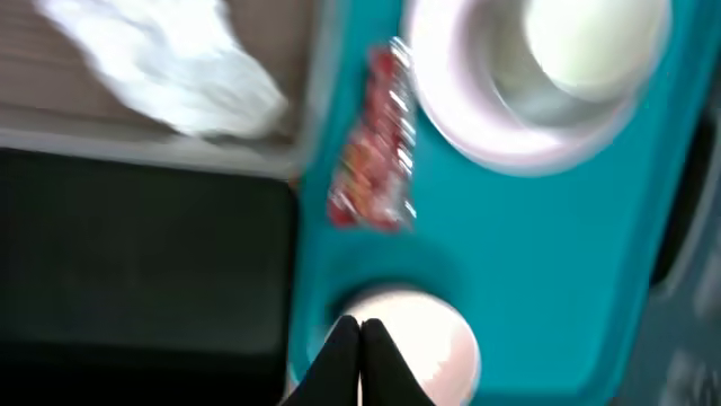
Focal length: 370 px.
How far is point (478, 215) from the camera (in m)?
0.307
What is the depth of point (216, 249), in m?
0.291
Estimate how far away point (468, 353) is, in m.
0.281
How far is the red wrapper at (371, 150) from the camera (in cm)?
27.8
